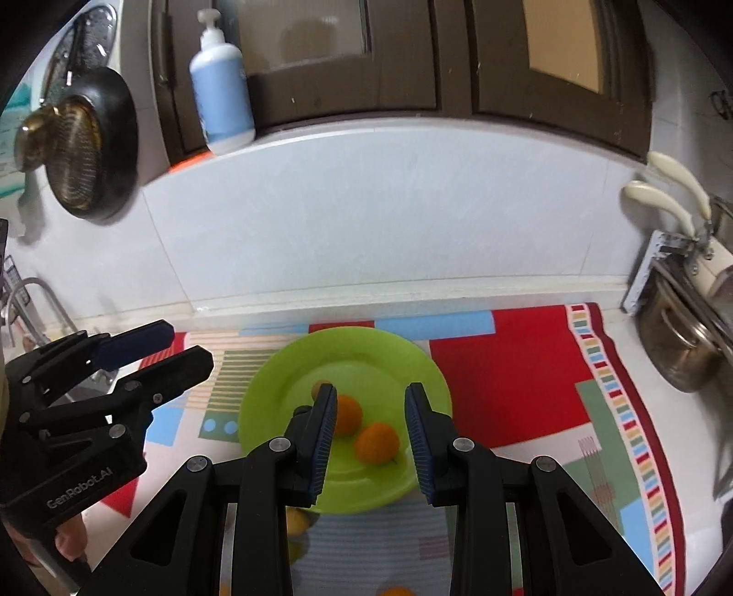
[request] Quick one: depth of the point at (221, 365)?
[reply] 0.34 m
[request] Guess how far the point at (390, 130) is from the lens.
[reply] 0.23 m
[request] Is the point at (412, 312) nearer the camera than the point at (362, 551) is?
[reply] nope
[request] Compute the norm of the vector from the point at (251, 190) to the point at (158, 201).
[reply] 0.13 m
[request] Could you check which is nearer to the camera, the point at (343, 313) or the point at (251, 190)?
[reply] the point at (251, 190)
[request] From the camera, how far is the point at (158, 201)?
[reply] 0.25 m
